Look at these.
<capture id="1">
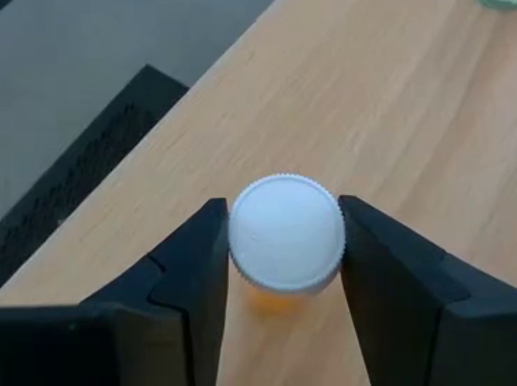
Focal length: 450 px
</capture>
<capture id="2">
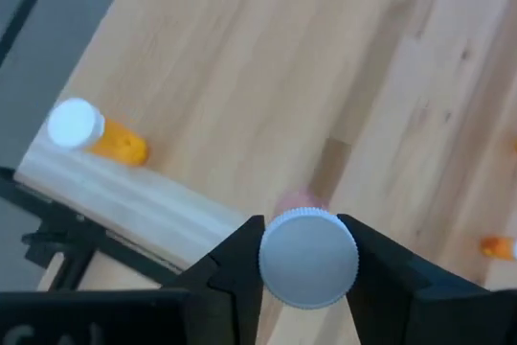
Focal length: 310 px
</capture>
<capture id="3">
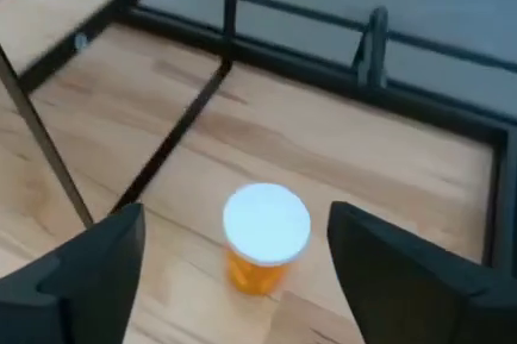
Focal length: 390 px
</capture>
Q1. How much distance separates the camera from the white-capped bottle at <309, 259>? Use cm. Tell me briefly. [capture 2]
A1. Roughly 8.0 cm.

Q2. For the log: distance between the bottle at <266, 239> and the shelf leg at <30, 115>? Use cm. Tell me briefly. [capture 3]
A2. It's about 12.4 cm.

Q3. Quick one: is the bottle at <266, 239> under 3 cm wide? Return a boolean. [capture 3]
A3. False

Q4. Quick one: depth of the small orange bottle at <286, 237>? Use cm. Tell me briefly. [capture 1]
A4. Somewhere near 9.7 cm.

